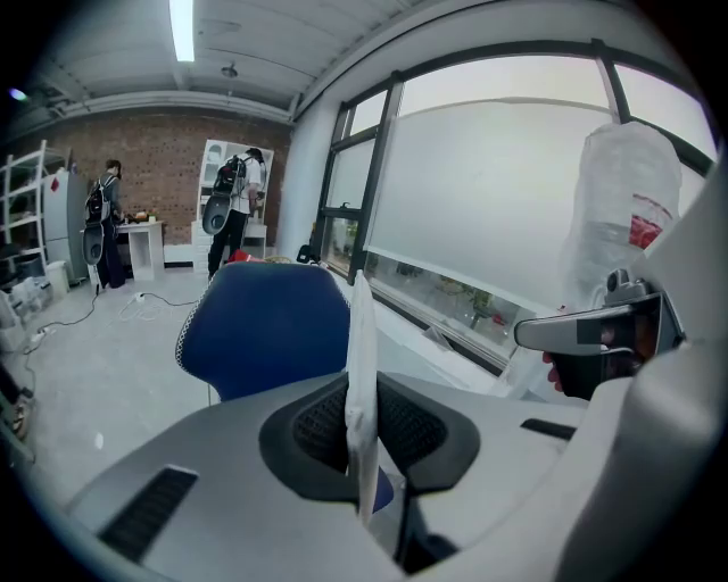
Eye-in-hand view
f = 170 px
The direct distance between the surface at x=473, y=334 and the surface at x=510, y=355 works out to 27.7 cm.
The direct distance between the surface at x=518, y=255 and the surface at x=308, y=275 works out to 109.6 cm.
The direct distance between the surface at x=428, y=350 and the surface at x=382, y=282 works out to 86.5 cm.
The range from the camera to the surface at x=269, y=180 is 243.0 cm.
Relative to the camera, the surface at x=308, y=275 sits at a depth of 43.9 cm.
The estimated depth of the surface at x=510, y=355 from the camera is 86.1 cm.
